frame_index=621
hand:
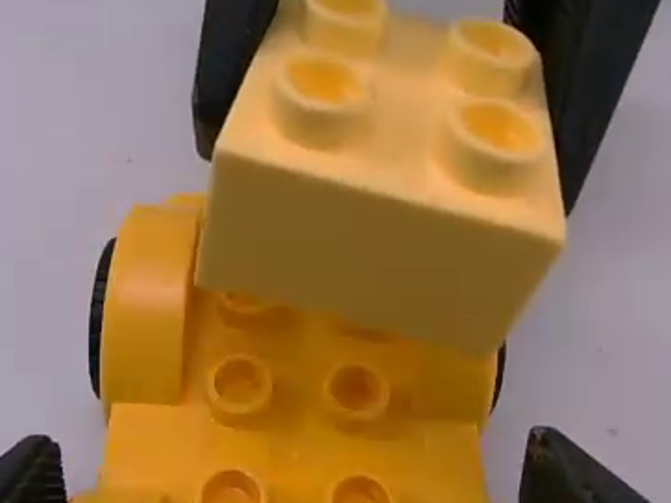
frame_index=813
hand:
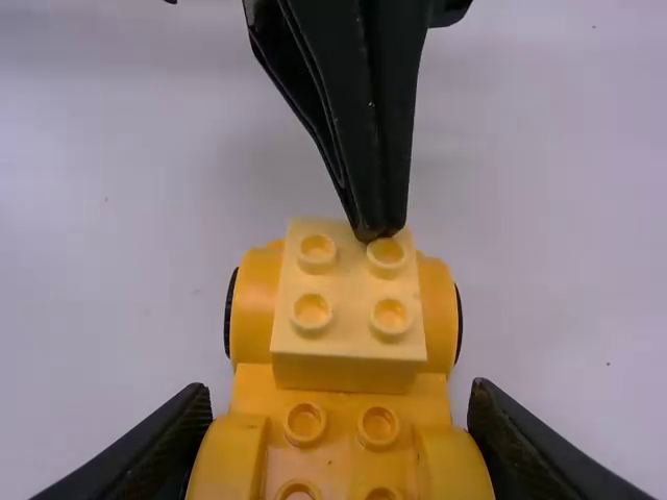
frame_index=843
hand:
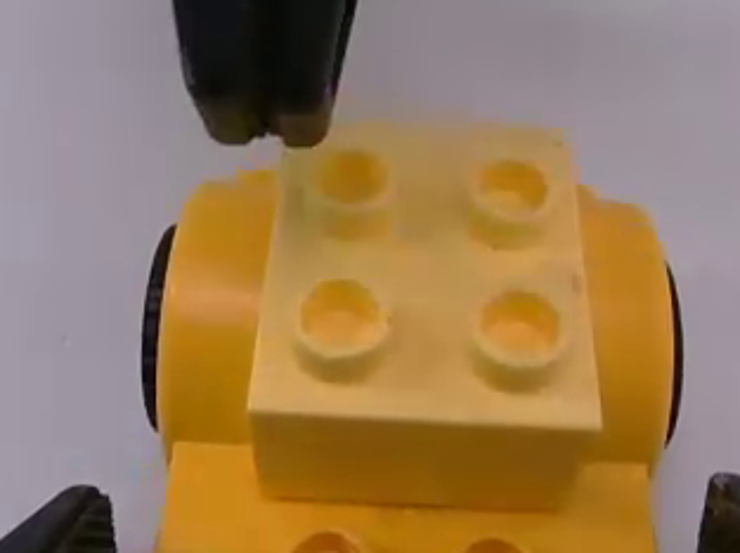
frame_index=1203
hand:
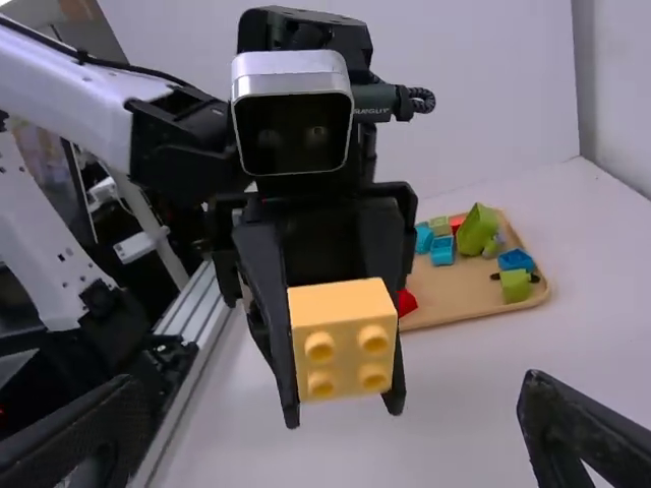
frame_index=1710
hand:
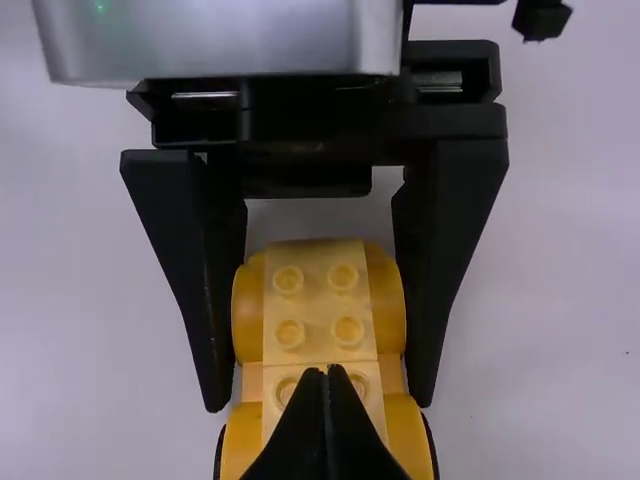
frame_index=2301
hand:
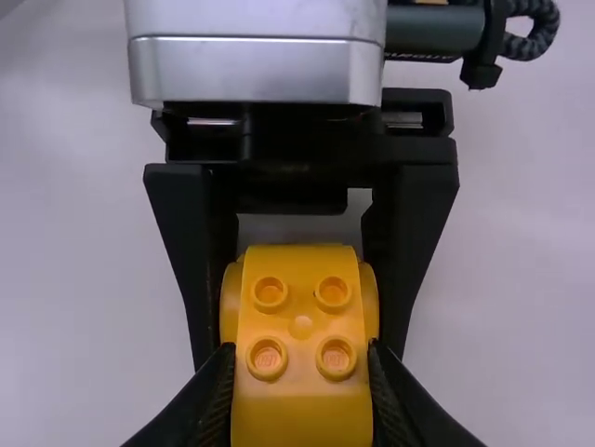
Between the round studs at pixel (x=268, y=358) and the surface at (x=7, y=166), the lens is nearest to the round studs at pixel (x=268, y=358).
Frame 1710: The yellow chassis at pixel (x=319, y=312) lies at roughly 10.8 centimetres from the camera.
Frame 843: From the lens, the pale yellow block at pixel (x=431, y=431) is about 8.5 centimetres away.
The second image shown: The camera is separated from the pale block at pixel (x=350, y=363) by 8.4 centimetres.
